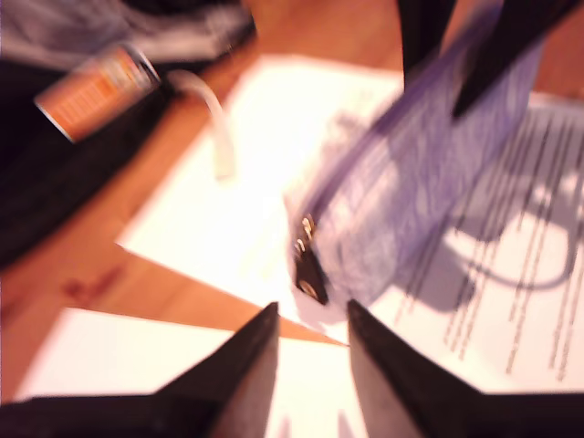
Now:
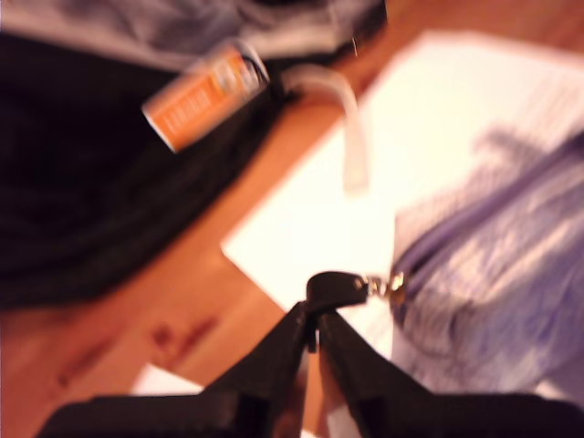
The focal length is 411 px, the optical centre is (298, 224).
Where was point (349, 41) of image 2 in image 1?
[226, 51]
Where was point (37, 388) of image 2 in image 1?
out of view
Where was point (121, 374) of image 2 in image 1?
[39, 322]
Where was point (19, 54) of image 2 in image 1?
out of view
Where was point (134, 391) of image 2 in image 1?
[53, 332]
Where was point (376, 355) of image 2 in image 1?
on the gripper
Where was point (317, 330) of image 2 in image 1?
on the gripper
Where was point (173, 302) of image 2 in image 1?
[82, 262]
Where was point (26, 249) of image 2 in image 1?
out of view
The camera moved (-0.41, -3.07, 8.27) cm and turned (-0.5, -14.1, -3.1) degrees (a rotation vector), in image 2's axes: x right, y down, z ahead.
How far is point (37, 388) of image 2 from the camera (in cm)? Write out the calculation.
Same point in image 1: out of view, so can't triangulate
Depth by eye ≈ 27.0 cm
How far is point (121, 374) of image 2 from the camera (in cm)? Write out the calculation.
Same point in image 1: (39, 322)
Lens distortion: small
Without the rotation = (39, 322) rotated by (0.5, 14.1, 3.1) degrees = (160, 298)
Parallax in y = 298 - 374 = -76 px
Pixels from centre = 298 - 224 = 74 px
Depth = (focal length · move down - pixels from centre · move ahead) / parallax = (411 · (-3.07) - 74 · 8.27) / (-76) = (-1261.77 - 611.98) / (-76) = -1873.75 / (-76) = 24.7 cm
